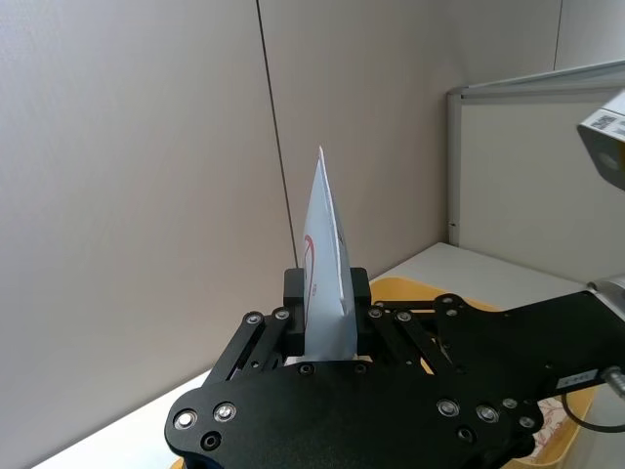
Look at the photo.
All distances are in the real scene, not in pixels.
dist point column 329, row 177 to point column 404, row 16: 31.4 centimeters
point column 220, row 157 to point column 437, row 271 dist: 54.9 centimeters
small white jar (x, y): no small white jar in this image
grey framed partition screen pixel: column 537, row 166
